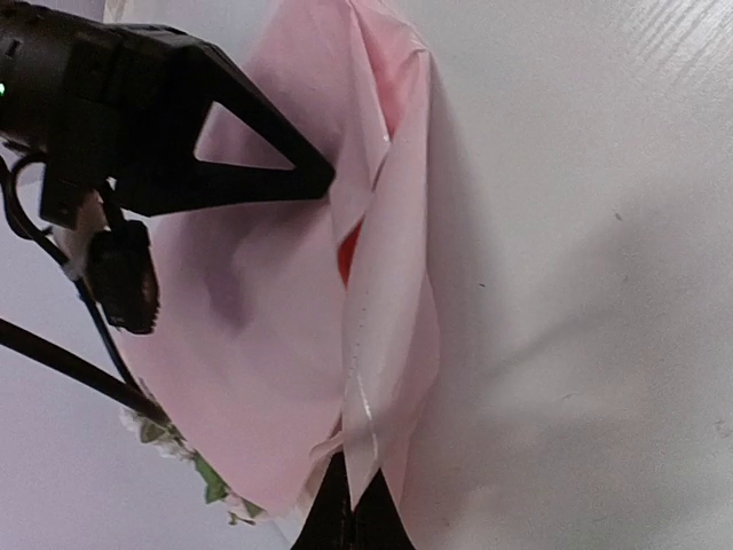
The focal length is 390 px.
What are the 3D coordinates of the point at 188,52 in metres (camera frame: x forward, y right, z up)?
(0.105, -0.054, 0.070)

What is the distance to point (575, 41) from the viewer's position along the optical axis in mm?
85

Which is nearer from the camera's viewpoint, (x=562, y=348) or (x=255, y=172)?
(x=562, y=348)

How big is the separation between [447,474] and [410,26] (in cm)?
20.4

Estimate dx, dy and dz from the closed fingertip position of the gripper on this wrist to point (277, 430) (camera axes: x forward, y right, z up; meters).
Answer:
(0.142, -0.050, -0.052)

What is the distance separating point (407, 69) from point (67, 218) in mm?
124

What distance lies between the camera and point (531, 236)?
116 millimetres

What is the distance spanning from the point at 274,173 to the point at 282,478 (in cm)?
20.3

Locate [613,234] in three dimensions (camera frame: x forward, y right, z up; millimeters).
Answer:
(96, 75, 10)

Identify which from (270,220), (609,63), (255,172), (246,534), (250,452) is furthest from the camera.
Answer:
(246,534)

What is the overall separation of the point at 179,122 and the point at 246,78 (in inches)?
1.19

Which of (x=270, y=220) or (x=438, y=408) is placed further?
(x=270, y=220)

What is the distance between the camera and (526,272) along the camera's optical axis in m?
0.121

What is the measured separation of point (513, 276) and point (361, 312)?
53mm

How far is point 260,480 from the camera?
0.255 m

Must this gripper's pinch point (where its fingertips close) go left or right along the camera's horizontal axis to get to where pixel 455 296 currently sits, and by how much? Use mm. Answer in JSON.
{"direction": "right", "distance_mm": 38}

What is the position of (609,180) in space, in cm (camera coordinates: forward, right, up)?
(9.2, 7.2, 2.5)

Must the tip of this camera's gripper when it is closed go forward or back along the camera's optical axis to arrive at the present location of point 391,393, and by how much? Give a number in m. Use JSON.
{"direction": "forward", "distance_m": 0.020}

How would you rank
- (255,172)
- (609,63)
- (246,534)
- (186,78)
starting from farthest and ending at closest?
(246,534)
(255,172)
(186,78)
(609,63)

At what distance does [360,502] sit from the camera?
69 millimetres

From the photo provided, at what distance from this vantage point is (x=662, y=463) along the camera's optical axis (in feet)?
0.311

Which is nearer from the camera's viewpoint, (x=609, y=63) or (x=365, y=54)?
(x=609, y=63)

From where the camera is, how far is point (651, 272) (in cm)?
9.0

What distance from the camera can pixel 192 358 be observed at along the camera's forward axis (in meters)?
0.287

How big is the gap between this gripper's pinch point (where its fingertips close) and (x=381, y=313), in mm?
47

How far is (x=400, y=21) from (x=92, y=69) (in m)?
0.104

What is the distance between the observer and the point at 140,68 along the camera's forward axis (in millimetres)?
87
